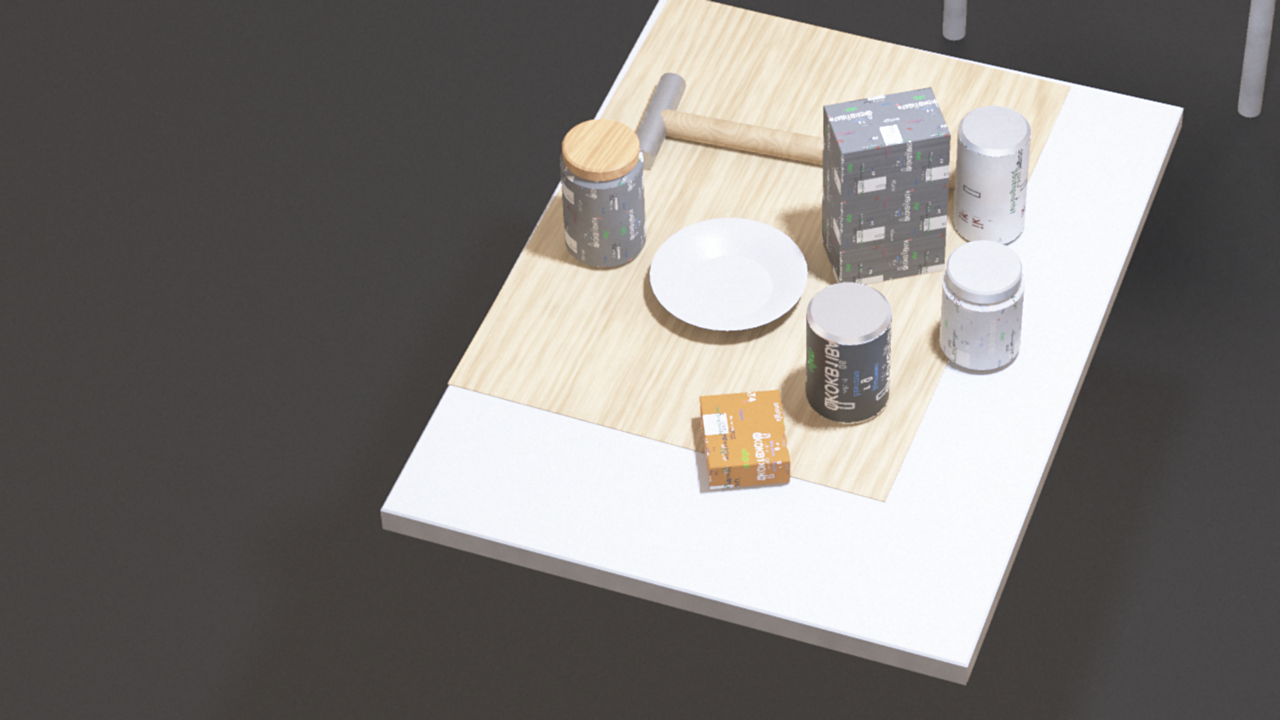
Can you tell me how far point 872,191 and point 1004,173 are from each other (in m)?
0.131

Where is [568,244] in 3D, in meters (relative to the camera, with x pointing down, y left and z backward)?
(-0.106, 0.066, -3.291)

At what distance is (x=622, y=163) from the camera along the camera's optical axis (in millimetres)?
3203

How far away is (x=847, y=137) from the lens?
10.341ft

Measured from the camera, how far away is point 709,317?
323.4 cm

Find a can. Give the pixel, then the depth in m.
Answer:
[991, 174], 3.224 m

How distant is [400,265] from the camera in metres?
4.201

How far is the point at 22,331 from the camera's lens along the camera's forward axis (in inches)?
163.22

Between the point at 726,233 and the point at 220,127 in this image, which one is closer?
the point at 726,233

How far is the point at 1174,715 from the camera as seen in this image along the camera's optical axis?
3.718 meters

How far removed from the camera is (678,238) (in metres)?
3.287

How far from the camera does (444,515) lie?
10.151 ft

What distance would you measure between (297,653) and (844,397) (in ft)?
3.018

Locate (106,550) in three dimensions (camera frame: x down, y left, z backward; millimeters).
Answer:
(209, 584, -3915)

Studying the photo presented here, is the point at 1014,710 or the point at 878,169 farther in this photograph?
the point at 1014,710

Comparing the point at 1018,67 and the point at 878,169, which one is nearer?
the point at 878,169

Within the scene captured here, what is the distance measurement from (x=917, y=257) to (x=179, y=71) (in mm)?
1471

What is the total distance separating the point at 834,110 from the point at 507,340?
0.361 meters
